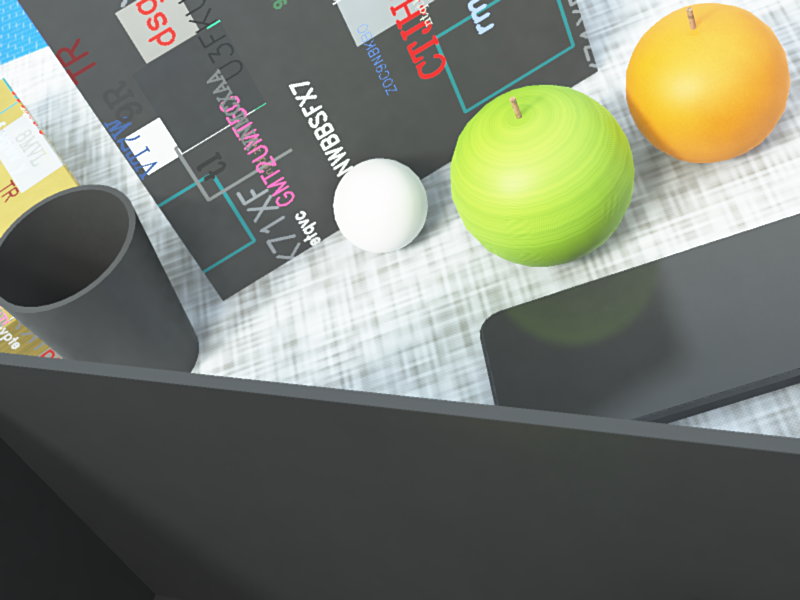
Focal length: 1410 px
From where the picture was taken, the cup at x=112, y=305 is about 58.8cm away.
The camera is separated from the spot at pixel x=464, y=167 by 58.2cm.
The direct distance between the ball at x=380, y=205 and the cup at x=112, y=305 works out to 12.4cm.
The photo places the spot at pixel x=82, y=463 at a depth of 48.1cm.
The ball at x=380, y=205 is at a depth of 62.1cm.
Along the viewing axis, the spot at pixel x=631, y=29 lies beyond the spot at pixel x=538, y=383 by 12.6cm.
In the real scene, the spot at pixel x=538, y=383 and the spot at pixel x=707, y=155 are separated by 12.3cm, point to point.
Between the spot at pixel x=475, y=511 and the spot at pixel x=707, y=155, the one closer to the camera is the spot at pixel x=475, y=511.
